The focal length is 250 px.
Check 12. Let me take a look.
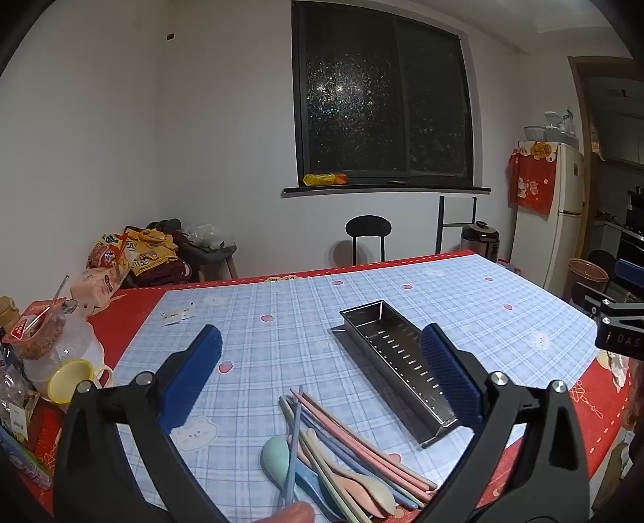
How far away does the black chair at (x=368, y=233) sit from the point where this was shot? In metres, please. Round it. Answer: approximately 1.3 metres
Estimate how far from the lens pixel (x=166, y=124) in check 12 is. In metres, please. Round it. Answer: approximately 1.1 metres
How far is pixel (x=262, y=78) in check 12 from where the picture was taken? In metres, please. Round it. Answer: approximately 1.1 metres
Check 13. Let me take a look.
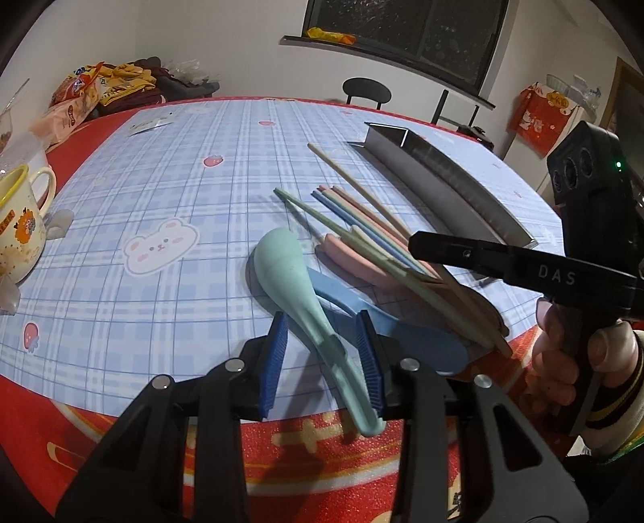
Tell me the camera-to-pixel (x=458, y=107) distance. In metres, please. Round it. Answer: approximately 1.3 metres
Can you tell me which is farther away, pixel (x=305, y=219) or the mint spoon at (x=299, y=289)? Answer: pixel (x=305, y=219)
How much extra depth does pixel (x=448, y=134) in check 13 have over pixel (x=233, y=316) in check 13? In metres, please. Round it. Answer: approximately 0.5 metres
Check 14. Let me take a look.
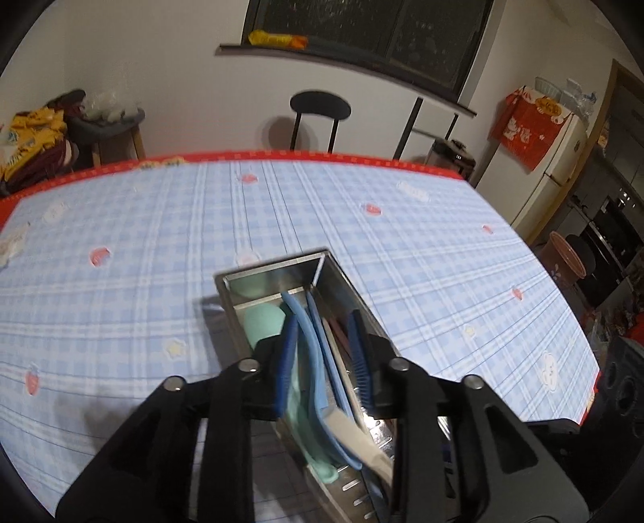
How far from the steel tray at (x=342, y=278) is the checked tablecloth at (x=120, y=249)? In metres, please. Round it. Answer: approximately 0.2 metres
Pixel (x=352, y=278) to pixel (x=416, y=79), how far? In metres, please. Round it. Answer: approximately 1.5 metres
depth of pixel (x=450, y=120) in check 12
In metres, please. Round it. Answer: approximately 1.5 metres
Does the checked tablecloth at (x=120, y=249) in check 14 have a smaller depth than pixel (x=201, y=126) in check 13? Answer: yes
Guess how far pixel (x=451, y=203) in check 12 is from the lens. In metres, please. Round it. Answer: approximately 1.6 metres
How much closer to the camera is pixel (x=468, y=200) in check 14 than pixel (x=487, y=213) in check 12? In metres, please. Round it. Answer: 1.2 metres
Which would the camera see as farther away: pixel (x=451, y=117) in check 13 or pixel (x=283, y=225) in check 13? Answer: pixel (x=451, y=117) in check 13
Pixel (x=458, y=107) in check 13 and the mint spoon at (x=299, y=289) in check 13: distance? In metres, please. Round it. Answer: approximately 1.9 metres
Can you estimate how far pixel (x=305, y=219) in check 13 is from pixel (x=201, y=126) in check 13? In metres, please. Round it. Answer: approximately 0.3 metres
